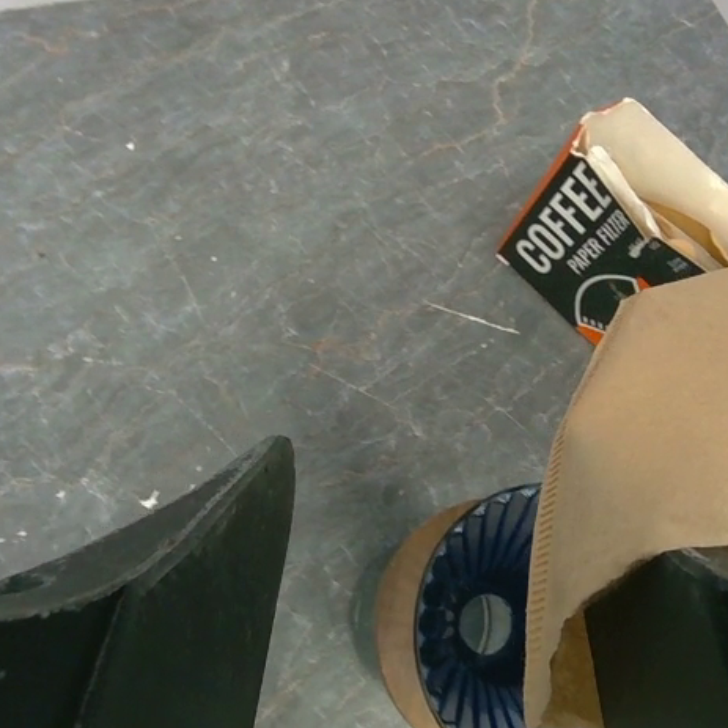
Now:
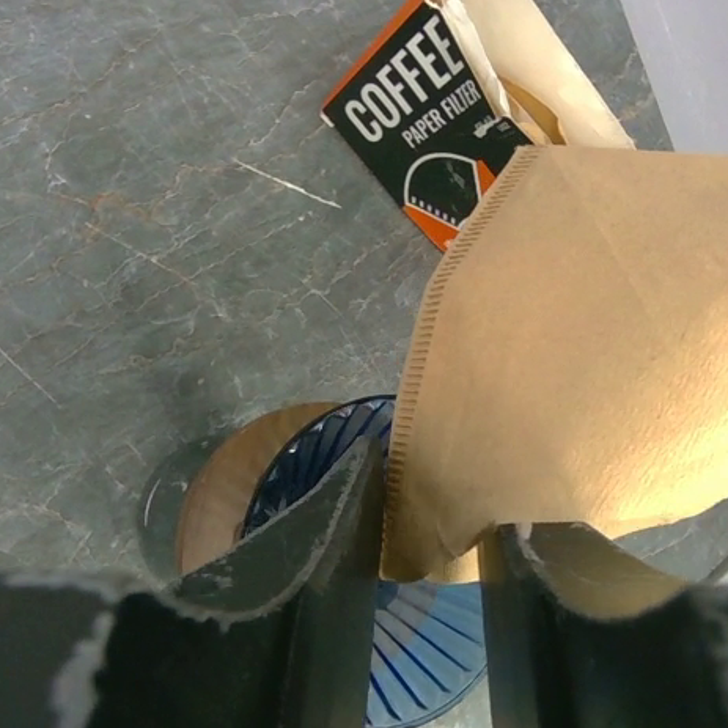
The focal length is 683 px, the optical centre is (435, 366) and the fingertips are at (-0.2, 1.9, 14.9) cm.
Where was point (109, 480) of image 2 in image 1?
[326, 578]
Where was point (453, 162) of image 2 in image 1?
[615, 282]
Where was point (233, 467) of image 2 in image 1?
[415, 552]
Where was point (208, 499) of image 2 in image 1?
[395, 579]
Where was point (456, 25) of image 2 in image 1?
[601, 167]
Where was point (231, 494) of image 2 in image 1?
[416, 574]
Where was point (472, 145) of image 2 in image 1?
[629, 265]
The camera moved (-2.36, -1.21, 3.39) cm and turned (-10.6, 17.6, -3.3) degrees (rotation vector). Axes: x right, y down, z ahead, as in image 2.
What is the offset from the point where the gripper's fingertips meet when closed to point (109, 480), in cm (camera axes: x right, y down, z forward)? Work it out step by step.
Match in image 1: (326, 578)
Lens distortion: small
With the camera's turn undone = (326, 578) rotated by (10.6, -17.6, 3.3) degrees = (92, 446)
Parallax in y = 446 - 480 = -34 px
Pixels from centre = 446 - 366 = 80 px
Depth = (focal length · move down - pixels from centre · move ahead) / parallax = (683 · (-1.21) - 80 · 3.39) / (-34) = (-826.43 - 271.2) / (-34) = -1097.63 / (-34) = 32.3 cm
Right of the camera = (x - centre x) · depth / focal length = (109 - 435) · 32.3 / 683 = -15.4 cm
Down from the camera = (y - centre y) · depth / focal length = (480 - 366) · 32.3 / 683 = 5.4 cm
From the fingertips = (right, down, depth) - fingertips = (-15.4, 5.4, 32.3) - (-0.2, 1.9, 14.9) = (-15.2, 3.5, 17.4) cm
Between the fingers? no
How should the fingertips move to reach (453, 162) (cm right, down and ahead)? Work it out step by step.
Match in image 1: (615, 282)
Lens distortion: small
With the camera's turn undone = (615, 282) rotated by (10.6, -17.6, 3.3) degrees = (412, 158)
Parallax in x = 412 - 453 = -41 px
Pixels from centre = 412 - 435 = -23 px
Depth = (focal length · move right - pixels from centre · move ahead) / parallax = (683 · (-2.36) - (-23) · 3.39) / (-41) = (-1611.88 - (-77.97)) / (-41) = -1533.91 / (-41) = 37.4 cm
Right of the camera = (x - centre x) · depth / focal length = (453 - 435) · 37.4 / 683 = 1.0 cm
Down from the camera = (y - centre y) · depth / focal length = (162 - 366) · 37.4 / 683 = -11.2 cm
From the fingertips = (right, down, depth) - fingertips = (1.0, -11.2, 37.4) - (-0.2, 1.9, 14.9) = (1.2, -13.1, 22.5) cm
Between the fingers? no
